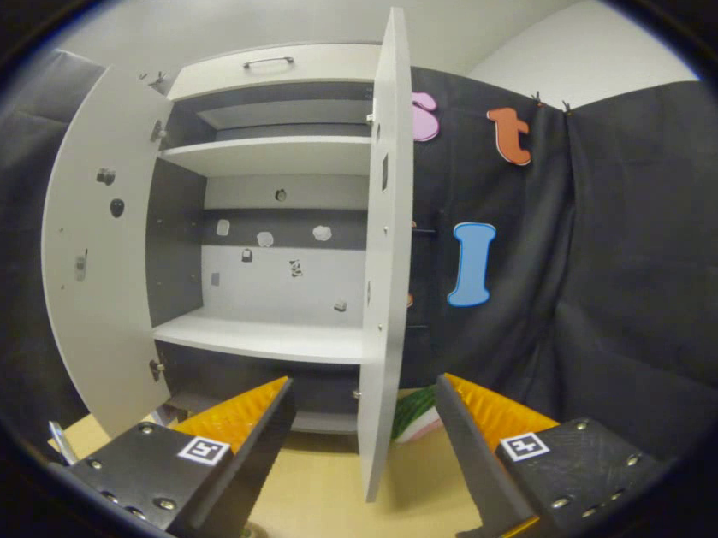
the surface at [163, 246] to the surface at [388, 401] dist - 0.636 m
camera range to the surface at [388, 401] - 0.245 m
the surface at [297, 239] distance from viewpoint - 0.793 m
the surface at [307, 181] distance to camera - 0.770 m
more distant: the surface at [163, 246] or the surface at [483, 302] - the surface at [483, 302]
